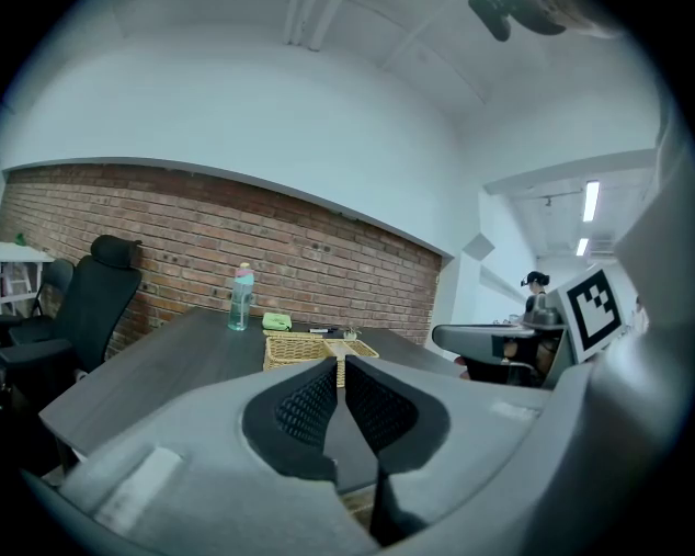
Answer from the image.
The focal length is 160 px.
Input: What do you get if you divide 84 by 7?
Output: Dividing 84 by 7 gives 12.
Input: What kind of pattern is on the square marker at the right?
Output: It has a blocky black and white pattern, like a printed code marker.
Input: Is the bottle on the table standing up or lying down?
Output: Standing upright
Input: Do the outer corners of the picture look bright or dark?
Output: The corners are dark, as the wide round view of the lens fades to black there.
Input: the depth at the box at column 309, row 348 (centimeters)?
Output: 47.8 cm
